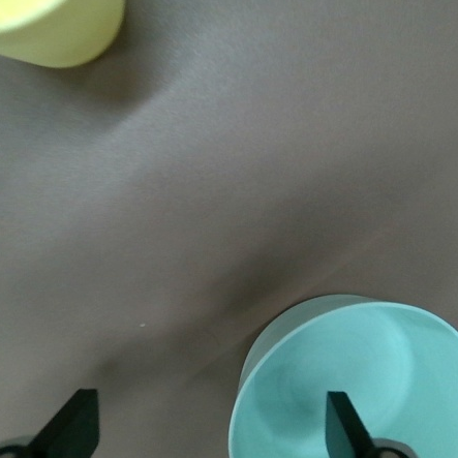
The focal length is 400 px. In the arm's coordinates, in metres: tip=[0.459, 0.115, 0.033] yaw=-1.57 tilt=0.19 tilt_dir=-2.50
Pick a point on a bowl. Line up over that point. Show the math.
Bowl: at (361, 394)
Spot straight below the gripper: (209, 355)
Offset right in the image ≈ 0.080 m
Offset up in the image ≈ -0.030 m
Image right, in the arm's axes = (cos(yaw), sin(yaw)) = (cos(-1.57), sin(-1.57)) = (0.001, -1.000)
Image up, in the arm's axes = (-sin(yaw), cos(yaw)) = (1.000, 0.001)
Move = offset right × image right + offset up × image up = 0.080 × (0.001, -1.000) + (-0.030) × (1.000, 0.001) = (-0.030, -0.080) m
Goal = tip + move = (0.459, 0.115) + (-0.030, -0.080) = (0.429, 0.035) m
Distance to move = √((-0.030)² + (-0.080)²) = 0.085 m
Lined up before moving (within 0.02 m)? 0.085 ≥ 0.02, so no
